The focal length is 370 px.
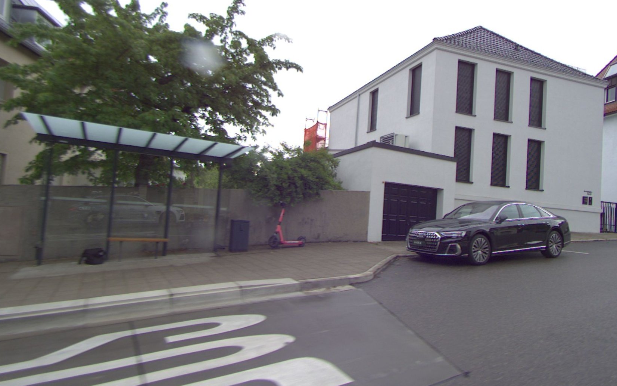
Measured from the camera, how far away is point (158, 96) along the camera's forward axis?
1135 centimetres

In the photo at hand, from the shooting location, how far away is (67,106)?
8354mm

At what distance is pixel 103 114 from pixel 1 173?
23.9 ft

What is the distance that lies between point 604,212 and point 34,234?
3161cm

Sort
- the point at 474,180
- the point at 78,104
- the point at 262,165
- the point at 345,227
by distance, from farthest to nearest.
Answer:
the point at 474,180, the point at 345,227, the point at 262,165, the point at 78,104

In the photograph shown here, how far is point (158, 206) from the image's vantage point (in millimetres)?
9287

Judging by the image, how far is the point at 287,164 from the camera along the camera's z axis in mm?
10610

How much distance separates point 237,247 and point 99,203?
333 centimetres

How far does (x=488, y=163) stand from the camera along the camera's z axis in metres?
16.7

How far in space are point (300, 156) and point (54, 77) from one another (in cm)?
642

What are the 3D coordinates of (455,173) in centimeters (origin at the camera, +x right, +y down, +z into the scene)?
(657, -85, 1628)

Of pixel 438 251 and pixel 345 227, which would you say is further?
pixel 345 227

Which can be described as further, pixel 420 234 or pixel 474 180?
pixel 474 180

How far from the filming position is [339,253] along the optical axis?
356 inches

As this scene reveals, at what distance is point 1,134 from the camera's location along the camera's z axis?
41.8 feet

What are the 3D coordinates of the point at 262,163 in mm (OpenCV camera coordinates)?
(-1354, -852, 10899)

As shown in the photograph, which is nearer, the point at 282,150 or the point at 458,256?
the point at 458,256

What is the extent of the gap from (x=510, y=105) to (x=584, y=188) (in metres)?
6.11

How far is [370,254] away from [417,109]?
966 centimetres

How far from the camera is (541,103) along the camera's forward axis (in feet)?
58.4

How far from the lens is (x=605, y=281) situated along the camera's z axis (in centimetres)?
655

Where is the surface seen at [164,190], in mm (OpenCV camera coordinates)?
(-3627, -61, 9324)

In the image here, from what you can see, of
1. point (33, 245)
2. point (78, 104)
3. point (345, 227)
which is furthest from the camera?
point (345, 227)
